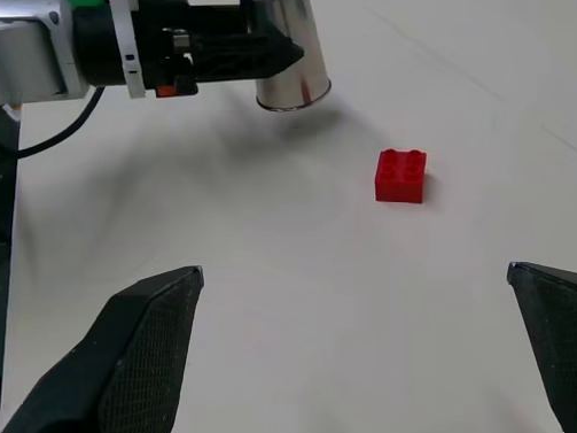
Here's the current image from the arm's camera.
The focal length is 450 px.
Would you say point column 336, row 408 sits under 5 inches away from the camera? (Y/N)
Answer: N.
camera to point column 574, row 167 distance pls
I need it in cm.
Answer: 30.2 centimeters.
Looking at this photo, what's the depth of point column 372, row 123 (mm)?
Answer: 375 millimeters.
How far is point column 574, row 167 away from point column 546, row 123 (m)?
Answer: 0.053 meters.
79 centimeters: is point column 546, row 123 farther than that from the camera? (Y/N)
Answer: N.
